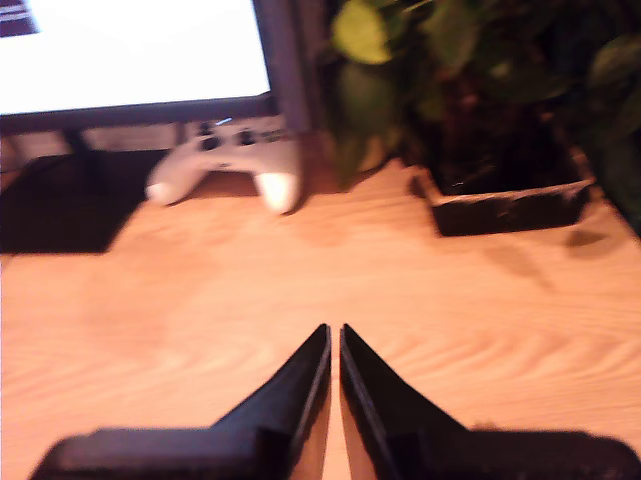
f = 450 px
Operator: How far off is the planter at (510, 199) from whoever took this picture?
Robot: 35.2 centimetres
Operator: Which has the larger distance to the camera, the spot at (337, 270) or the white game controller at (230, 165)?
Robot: The white game controller at (230, 165)
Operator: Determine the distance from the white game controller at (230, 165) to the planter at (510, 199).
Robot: 25.8 centimetres
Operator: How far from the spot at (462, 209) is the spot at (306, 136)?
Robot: 25.2 centimetres
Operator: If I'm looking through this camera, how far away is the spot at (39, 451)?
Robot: 28.3 centimetres
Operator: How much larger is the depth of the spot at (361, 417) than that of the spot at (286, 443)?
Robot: 2.1 centimetres
